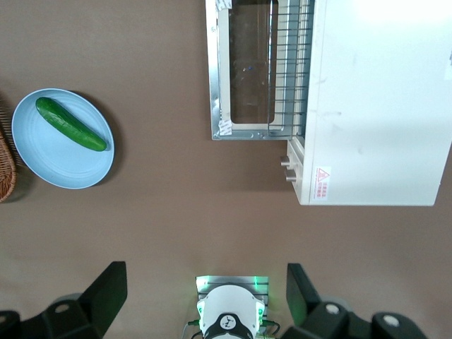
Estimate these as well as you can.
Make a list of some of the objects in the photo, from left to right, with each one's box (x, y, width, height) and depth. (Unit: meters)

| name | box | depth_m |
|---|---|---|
| brown wicker basket | [0, 107, 17, 96] | 0.624 |
| light blue plate | [12, 88, 102, 101] | 0.622 |
| green cucumber | [35, 97, 72, 55] | 0.552 |
| white toaster oven | [206, 0, 246, 206] | 0.355 |

